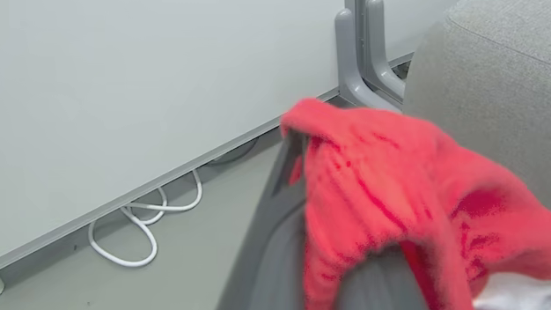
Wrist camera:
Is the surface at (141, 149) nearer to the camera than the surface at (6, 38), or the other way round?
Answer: the surface at (6, 38)
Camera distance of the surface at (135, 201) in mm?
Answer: ~813 mm
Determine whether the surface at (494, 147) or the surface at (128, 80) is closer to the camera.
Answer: the surface at (494, 147)
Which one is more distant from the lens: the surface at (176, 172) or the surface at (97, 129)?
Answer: the surface at (176, 172)
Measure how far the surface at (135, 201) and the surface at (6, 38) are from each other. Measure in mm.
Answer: ~371 mm
